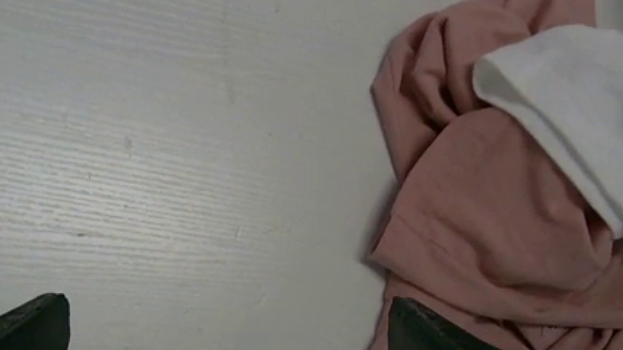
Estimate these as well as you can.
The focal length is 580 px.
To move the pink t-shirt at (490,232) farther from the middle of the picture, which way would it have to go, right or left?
right
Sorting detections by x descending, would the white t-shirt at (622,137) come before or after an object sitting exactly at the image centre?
before
